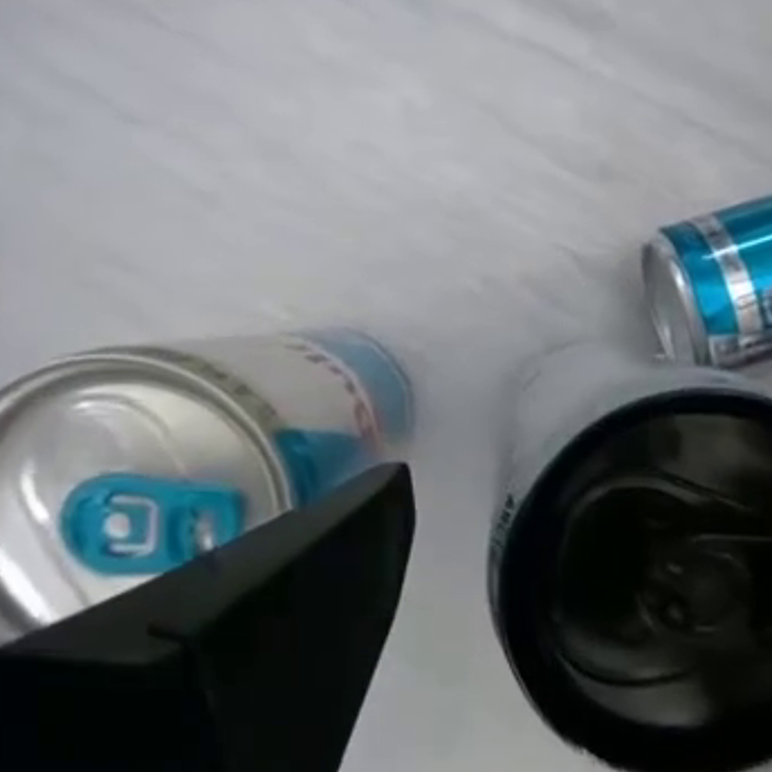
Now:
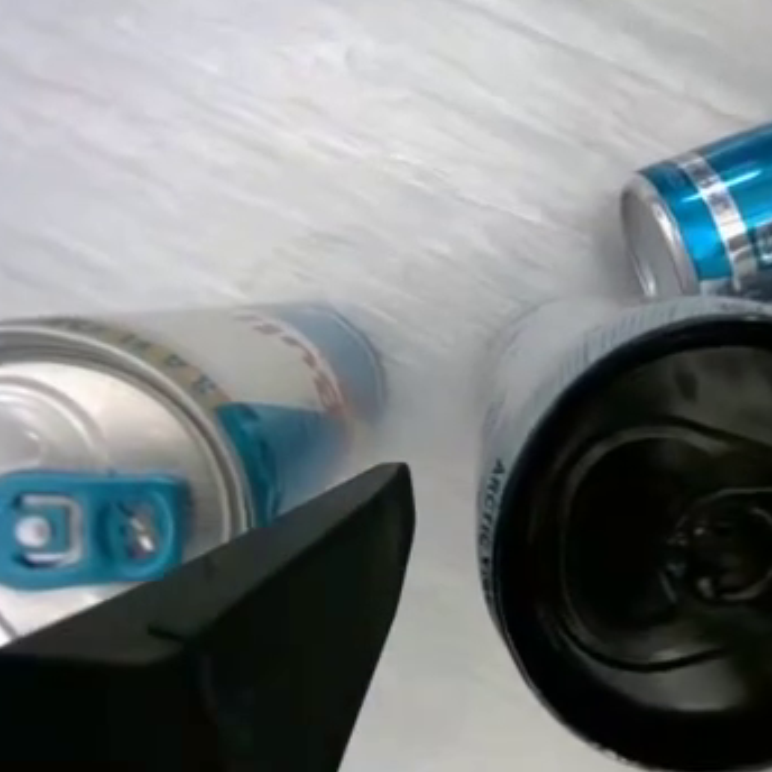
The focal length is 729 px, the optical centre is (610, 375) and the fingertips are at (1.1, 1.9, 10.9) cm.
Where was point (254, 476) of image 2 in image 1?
[302, 492]
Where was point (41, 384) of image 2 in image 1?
[133, 402]
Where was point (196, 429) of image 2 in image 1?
[256, 448]
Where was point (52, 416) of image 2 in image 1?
[141, 429]
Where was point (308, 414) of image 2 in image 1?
[347, 438]
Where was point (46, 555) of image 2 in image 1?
[126, 546]
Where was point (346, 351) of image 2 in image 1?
[381, 377]
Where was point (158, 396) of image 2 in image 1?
[227, 418]
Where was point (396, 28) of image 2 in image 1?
[455, 74]
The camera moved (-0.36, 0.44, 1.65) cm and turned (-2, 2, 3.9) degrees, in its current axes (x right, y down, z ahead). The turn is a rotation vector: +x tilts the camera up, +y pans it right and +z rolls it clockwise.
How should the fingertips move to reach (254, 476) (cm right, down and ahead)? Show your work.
Same point in image 1: (302, 492)
Lens distortion: small
Without the rotation = (302, 492) rotated by (2, -2, -3.9) degrees = (281, 489)
Disparity in x = 281 - 254 = 27 px
Pixels from centre = 281 - 610 = -329 px
Depth = (focal length * move right - pixels from centre * move ahead) / disparity = (729 * (-0.36) - (-329) * 1.65) / 27 = (-262.44 - (-542.85)) / 27 = 280.41 / 27 = 10.4 cm
Right of the camera = (x - centre x) * depth / focal length = (254 - 610) * 10.4 / 729 = -5.1 cm
Down from the camera = (y - centre y) * depth / focal length = (476 - 375) * 10.4 / 729 = 1.4 cm
Offset = (right, down, depth) - fingertips = (-5.1, 1.4, 10.4) - (1.1, 1.9, 10.9) = (-6.2, -0.5, -0.5) cm
Is that point where the fingertips would close? no
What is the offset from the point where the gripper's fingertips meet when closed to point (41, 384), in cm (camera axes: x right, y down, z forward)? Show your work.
Same point in image 1: (133, 402)
Lens distortion: small
Without the rotation = (133, 402) rotated by (2, -2, -3.9) degrees = (99, 411)
Disparity in x = 99 - 41 = 58 px
Pixels from centre = 99 - 610 = -511 px
Depth = (focal length * move right - pixels from centre * move ahead) / disparity = (729 * (-0.36) - (-511) * 1.65) / 58 = (-262.44 - (-843.15)) / 58 = 580.71 / 58 = 10.0 cm
Right of the camera = (x - centre x) * depth / focal length = (41 - 610) * 10.0 / 729 = -7.8 cm
Down from the camera = (y - centre y) * depth / focal length = (384 - 375) * 10.0 / 729 = 0.1 cm
Offset = (right, down, depth) - fingertips = (-7.8, 0.1, 10.0) - (1.1, 1.9, 10.9) = (-8.9, -1.8, -0.9) cm
Is that point where the fingertips would close? no
